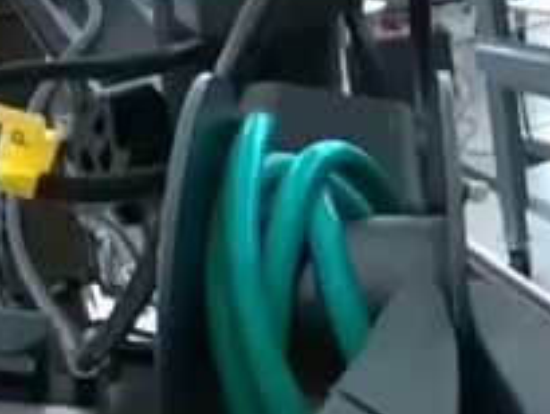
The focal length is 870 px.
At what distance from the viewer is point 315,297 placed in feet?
0.374

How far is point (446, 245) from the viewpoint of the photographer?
108 mm

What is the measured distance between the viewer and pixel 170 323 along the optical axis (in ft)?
0.358

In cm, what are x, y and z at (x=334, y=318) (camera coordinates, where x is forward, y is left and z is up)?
(11.0, -0.8, -1.4)

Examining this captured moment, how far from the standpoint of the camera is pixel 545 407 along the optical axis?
0.070m

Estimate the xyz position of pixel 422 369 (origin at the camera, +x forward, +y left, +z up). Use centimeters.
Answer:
(7.7, -1.3, -1.5)

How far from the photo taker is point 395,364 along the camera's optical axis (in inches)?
3.11

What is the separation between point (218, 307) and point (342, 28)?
160 mm

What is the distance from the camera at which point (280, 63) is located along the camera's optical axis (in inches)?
9.84

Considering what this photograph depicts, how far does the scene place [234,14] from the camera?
24.4cm

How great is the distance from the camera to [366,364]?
79mm

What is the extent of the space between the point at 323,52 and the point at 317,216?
14.7 cm

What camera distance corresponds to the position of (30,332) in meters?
0.212

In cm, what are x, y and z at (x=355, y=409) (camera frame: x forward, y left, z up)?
(7.1, -0.7, -1.6)
